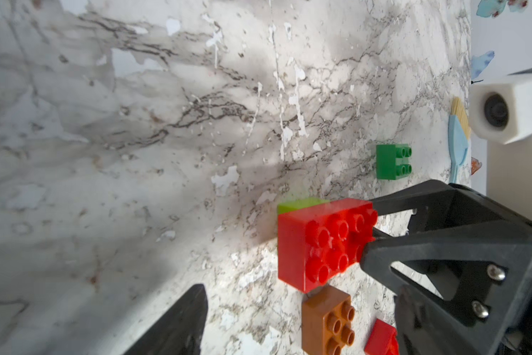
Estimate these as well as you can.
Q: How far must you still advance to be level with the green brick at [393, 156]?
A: approx. 13.8 centimeters
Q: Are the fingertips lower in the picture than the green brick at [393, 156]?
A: yes
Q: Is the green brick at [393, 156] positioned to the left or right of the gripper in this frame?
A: right
